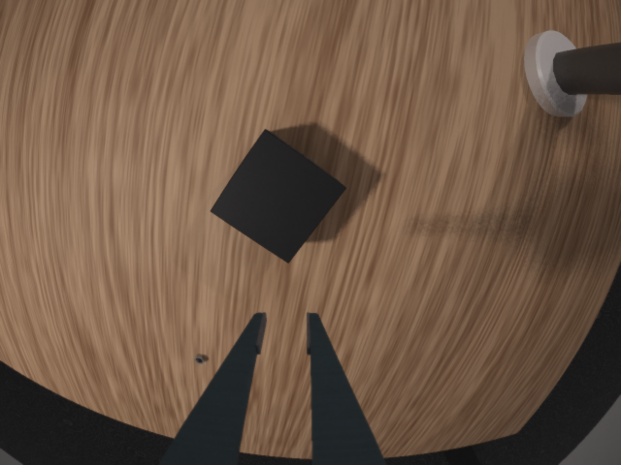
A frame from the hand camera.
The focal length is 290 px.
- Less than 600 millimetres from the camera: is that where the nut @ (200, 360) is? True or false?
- True
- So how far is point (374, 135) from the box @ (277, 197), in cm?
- 9.2 centimetres
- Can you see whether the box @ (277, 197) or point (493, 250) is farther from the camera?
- Point (493, 250)
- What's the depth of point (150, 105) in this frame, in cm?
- 19.3 centimetres
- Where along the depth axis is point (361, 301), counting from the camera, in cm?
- 25.5 centimetres
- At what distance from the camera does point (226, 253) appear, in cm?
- 23.4 centimetres
